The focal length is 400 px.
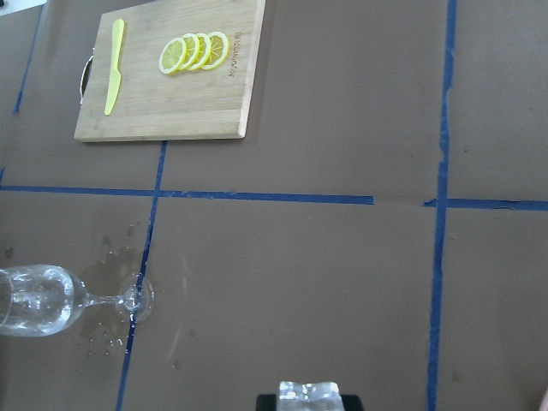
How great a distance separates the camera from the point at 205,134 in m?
0.561

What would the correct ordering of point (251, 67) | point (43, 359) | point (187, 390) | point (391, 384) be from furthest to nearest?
point (43, 359) > point (251, 67) > point (187, 390) > point (391, 384)

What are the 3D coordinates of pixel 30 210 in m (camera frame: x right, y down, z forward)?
(-0.441, 0.011, 0.713)

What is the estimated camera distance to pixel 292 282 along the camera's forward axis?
0.477 meters

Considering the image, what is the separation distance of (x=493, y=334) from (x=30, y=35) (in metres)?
0.986

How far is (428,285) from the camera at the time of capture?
0.414 m

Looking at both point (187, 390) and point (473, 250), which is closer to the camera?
point (473, 250)

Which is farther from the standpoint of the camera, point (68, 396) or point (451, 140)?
point (68, 396)

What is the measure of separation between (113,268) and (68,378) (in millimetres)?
176

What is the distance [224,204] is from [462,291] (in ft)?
1.009

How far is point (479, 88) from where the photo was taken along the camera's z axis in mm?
433

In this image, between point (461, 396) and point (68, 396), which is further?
point (68, 396)

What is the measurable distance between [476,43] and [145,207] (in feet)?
1.599

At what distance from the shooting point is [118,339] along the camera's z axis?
1.863 feet

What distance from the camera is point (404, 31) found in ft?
1.586

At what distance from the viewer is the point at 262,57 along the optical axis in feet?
1.854

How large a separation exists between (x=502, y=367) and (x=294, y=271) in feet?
0.756

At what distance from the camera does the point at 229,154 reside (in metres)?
0.554

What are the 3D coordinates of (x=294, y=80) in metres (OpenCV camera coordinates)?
(0.026, -0.167, 0.535)

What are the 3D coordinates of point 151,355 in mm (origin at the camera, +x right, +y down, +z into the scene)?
(-169, 206, 538)

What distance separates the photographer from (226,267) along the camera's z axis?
0.519m

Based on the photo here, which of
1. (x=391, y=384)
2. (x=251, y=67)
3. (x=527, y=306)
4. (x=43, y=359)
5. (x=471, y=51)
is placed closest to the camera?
(x=527, y=306)

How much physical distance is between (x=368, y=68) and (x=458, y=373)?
358 mm
